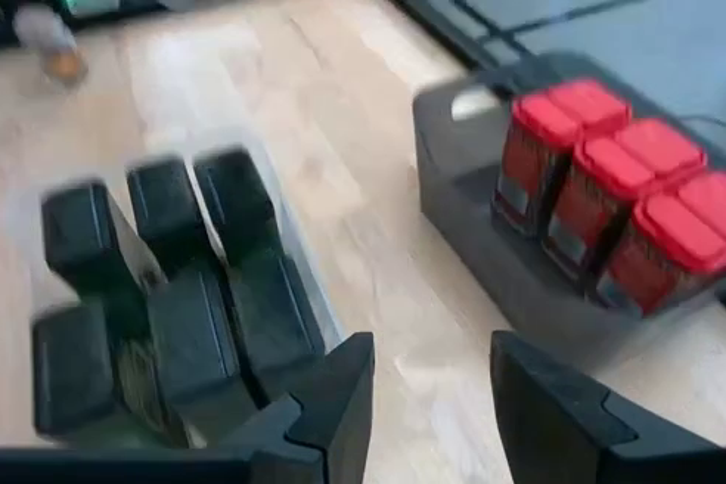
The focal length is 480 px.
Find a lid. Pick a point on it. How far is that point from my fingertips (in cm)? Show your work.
Where the fingertips would meet: at (431, 348), depth ≈ 10.9 cm
Lid: at (664, 149), depth ≈ 26.5 cm
Ahead = object depth - fingertip depth = 26.5 - 10.9 = 15.6 cm
Right of the fingertips ≈ 14.6 cm
Down from the fingertips ≈ -8.4 cm
Total distance = √(ahead² + right² + down²) = √(15.6² + 14.6² + (-8.4)²) = 23.0 cm
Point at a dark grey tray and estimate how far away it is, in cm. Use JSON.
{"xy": [579, 329], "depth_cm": 22.7}
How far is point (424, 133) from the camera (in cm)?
30.2
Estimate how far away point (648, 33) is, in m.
2.288
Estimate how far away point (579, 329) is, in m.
0.227
